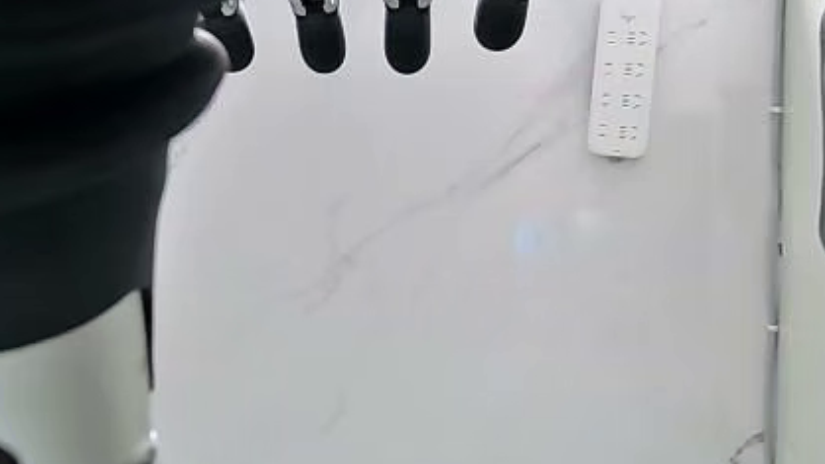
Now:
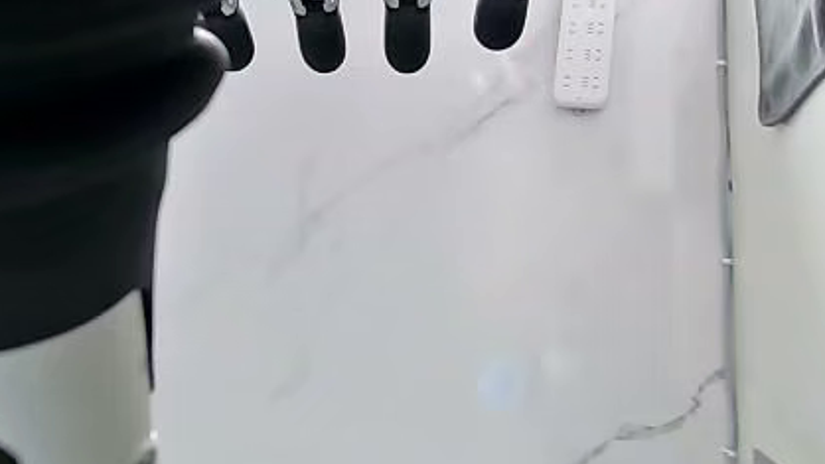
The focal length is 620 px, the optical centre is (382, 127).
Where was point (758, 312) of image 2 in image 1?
[802, 402]
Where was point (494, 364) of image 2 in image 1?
[530, 414]
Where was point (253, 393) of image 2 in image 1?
[299, 428]
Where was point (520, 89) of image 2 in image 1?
[551, 133]
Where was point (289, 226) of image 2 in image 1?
[320, 267]
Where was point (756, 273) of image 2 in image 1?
[803, 357]
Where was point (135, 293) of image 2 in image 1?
on the gripper
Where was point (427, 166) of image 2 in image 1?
[456, 212]
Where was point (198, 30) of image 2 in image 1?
on the gripper
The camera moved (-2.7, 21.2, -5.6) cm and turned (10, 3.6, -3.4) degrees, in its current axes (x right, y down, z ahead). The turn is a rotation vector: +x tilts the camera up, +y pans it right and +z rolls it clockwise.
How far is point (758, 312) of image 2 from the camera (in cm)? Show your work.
In image 1: (802, 402)
Lens distortion: small
With the camera's turn undone = (802, 402) rotated by (-10, -3.6, 3.4) degrees = (765, 555)
Disparity in y = 555 - 312 = 243 px
Pixels from centre = 555 - 127 = 428 px
Depth = (focal length · move down - pixels from centre · move ahead) / disparity = (620 · 21.2 - 428 · (-5.6)) / 243 = (13144 - (-2396.8)) / 243 = 15540.8 / 243 = 64.0 cm
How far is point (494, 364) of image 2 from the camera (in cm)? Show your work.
In image 1: (530, 414)
Lens distortion: small
With the camera's turn undone = (530, 414) rotated by (-10, -3.6, 3.4) degrees = (481, 562)
Disparity in y = 562 - 364 = 198 px
Pixels from centre = 562 - 127 = 435 px
Depth = (focal length · move down - pixels from centre · move ahead) / disparity = (620 · 21.2 - 435 · (-5.6)) / 198 = (13144 - (-2436)) / 198 = 15580 / 198 = 78.7 cm
